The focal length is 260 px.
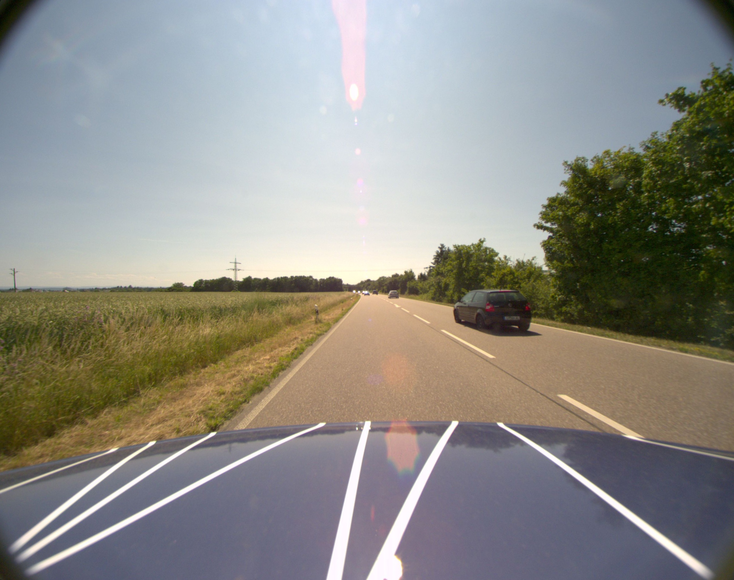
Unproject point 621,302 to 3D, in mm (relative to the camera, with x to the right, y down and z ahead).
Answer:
(8741, 327, 8900)

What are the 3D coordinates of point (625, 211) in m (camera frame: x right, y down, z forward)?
(8.38, -2.65, 8.40)

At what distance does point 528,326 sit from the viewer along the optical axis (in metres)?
6.27

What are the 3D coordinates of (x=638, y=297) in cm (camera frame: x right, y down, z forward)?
(883, 15, 842)

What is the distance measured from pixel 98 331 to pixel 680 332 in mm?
14484

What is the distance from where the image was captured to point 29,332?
471cm

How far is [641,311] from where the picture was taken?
816 cm

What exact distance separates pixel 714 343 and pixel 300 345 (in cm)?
1072

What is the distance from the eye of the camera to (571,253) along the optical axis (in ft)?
34.5

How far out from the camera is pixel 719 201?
6390 millimetres

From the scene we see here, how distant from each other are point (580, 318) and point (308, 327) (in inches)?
389

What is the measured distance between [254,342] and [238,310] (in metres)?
4.28

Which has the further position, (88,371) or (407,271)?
(407,271)

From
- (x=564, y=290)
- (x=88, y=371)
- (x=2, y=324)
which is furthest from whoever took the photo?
(x=564, y=290)

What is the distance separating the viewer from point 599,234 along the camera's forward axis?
31.2 ft

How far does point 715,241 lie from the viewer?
6471 millimetres

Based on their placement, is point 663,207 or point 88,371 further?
point 663,207

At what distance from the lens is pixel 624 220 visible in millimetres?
8834

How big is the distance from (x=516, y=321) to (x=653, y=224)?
5.88 m

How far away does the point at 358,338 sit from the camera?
9160 mm

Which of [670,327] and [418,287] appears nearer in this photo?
[670,327]

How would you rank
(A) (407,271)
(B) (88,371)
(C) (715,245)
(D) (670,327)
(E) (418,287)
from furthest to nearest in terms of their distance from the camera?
(A) (407,271)
(E) (418,287)
(D) (670,327)
(C) (715,245)
(B) (88,371)

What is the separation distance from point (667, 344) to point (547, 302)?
3684mm
